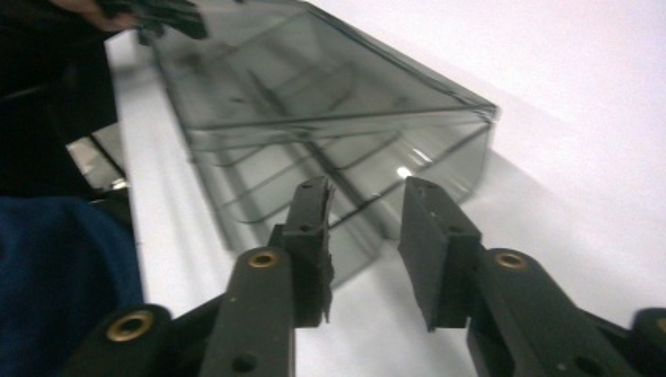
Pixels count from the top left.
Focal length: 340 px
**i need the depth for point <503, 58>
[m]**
I'd say 0.238 m.

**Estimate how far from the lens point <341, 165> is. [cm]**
Looks like 21.1 cm.

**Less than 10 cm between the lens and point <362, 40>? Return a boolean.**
false

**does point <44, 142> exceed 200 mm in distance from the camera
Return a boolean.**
true

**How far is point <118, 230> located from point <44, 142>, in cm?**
About 26.1 cm.

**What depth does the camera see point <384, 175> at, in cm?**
Maybe 19.9 cm.

